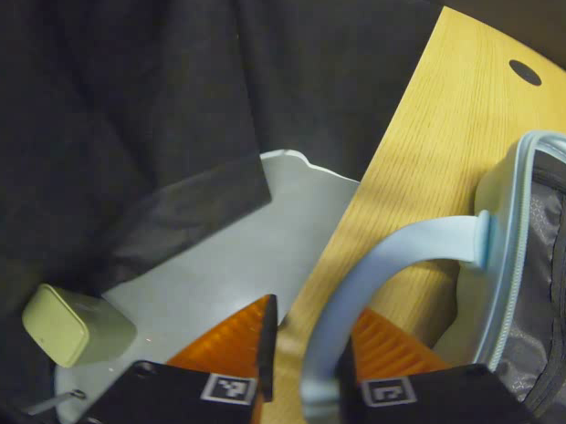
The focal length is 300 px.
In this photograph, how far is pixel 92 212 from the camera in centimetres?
49.9

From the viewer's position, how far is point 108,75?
1.051ft

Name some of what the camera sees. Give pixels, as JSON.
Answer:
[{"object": "small pale green box", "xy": [71, 325]}]

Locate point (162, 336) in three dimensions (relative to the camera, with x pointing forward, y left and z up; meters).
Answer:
(0.670, 0.328, -0.383)

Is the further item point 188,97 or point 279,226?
point 279,226

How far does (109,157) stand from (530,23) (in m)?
0.75

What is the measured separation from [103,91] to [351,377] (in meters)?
0.46

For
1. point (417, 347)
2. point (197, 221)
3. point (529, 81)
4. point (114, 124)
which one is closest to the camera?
point (417, 347)

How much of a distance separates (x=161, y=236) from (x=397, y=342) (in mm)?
698

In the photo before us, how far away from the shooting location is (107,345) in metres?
0.53

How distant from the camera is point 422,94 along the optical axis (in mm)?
200

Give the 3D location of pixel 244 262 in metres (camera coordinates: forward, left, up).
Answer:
(0.757, 0.103, -0.151)

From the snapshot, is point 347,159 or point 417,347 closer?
point 417,347

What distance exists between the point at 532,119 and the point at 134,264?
0.86 meters

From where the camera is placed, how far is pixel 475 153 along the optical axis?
0.18 meters

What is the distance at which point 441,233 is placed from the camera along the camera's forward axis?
115mm

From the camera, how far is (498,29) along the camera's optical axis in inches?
10.92

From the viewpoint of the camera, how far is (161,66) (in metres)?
0.37
